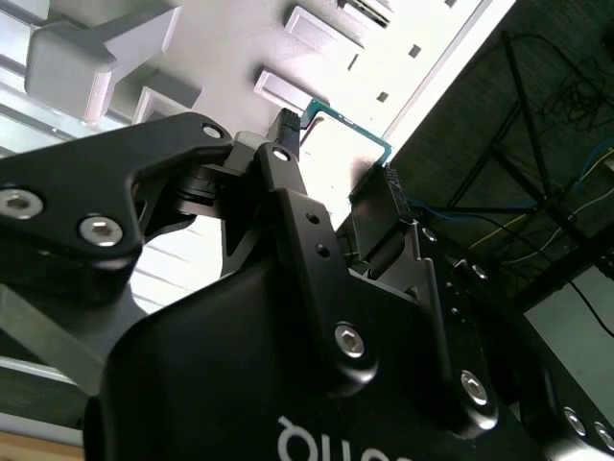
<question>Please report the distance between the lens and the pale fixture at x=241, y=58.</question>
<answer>Its depth is about 0.277 m.</answer>
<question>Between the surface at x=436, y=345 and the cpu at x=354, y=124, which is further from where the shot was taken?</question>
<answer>The cpu at x=354, y=124 is the farther one.</answer>
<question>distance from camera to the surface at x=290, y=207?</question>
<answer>The depth is 0.089 m.</answer>
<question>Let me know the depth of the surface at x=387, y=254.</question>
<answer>I'd say 0.133 m.</answer>
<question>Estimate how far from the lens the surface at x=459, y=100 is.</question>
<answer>Estimated at 1.135 m.</answer>
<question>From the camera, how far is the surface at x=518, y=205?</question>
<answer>1.347 m from the camera.</answer>
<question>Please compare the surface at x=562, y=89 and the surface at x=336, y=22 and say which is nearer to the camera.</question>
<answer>The surface at x=336, y=22 is in front.</answer>
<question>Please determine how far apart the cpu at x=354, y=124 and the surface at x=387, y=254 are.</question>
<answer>Straight line: 0.052 m.</answer>
